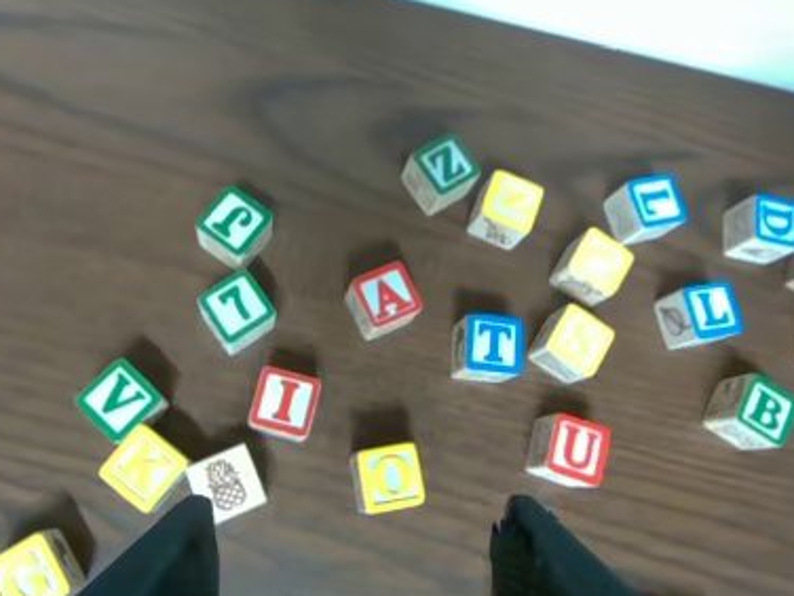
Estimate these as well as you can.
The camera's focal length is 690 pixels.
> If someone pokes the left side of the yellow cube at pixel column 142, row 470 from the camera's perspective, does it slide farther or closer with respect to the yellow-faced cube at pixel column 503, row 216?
Closer.
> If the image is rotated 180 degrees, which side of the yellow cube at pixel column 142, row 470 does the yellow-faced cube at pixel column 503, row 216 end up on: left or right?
Left.
